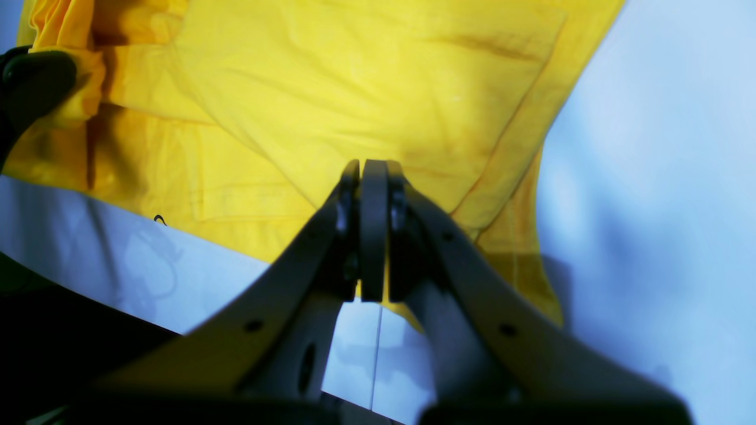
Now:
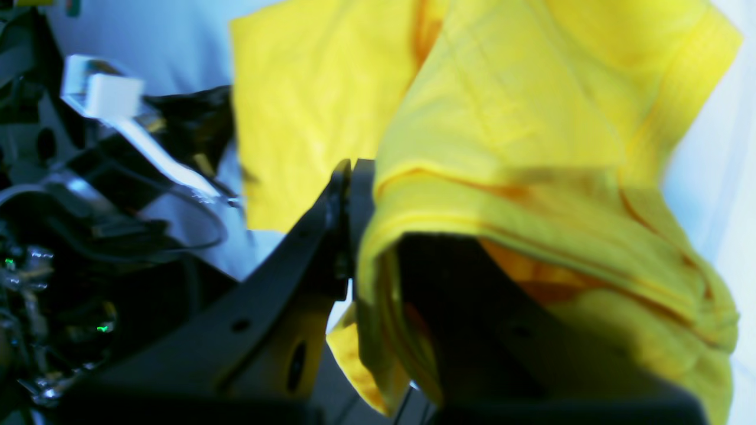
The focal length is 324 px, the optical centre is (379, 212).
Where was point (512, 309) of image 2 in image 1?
on the gripper
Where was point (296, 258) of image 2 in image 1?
on the gripper
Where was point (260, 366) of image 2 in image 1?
on the gripper
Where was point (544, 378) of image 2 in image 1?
on the gripper
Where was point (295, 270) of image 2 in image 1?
on the gripper
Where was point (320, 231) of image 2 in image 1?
on the gripper
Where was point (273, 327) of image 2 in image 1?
on the gripper
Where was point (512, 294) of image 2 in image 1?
on the gripper
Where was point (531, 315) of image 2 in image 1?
on the gripper
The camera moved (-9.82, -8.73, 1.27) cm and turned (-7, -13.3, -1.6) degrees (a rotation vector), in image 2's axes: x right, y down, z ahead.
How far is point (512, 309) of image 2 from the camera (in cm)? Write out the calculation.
Same point in image 1: it moves with the camera, so can't triangulate
Estimated depth ≈ 6.2 cm
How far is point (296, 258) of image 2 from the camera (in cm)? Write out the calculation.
Same point in image 1: it moves with the camera, so can't triangulate
Estimated depth ≈ 7.5 cm
